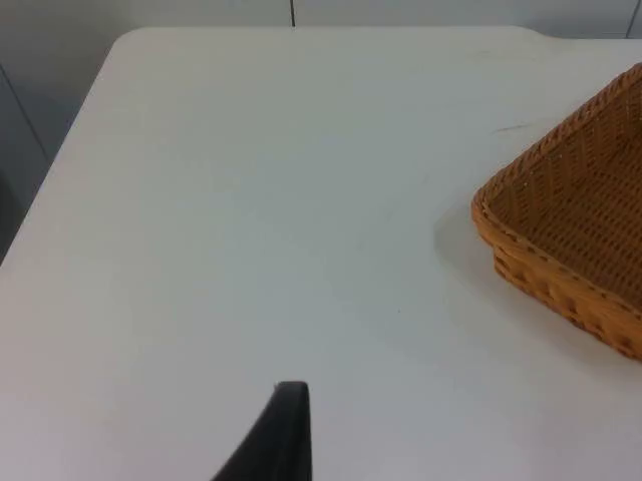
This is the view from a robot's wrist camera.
### Check whether the surface at (559, 327) lies at a greater depth than the surface at (559, 177).
No.

### Please tell me the depth of the surface at (441, 402) as seen from the camera. Round it. Don't use digits.
Forty-four centimetres.

### please estimate depth for the surface at (187, 278)
Round it. Don't use digits.
Fifty-two centimetres.

### How far would I have to move to get from the surface at (187, 278) to the surface at (559, 327) in a straight line? Round it. Don't use digits.
Thirty centimetres.

### I'd like to know the distance between the surface at (388, 358) and the surface at (509, 207). Round it. Don't use digits.
Sixteen centimetres.

